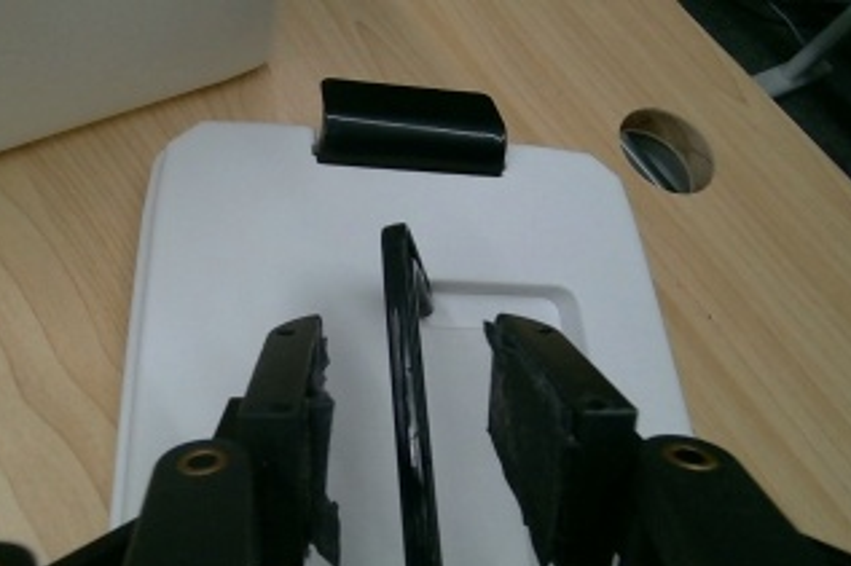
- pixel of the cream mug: cream mug not found
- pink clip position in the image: no pink clip visible
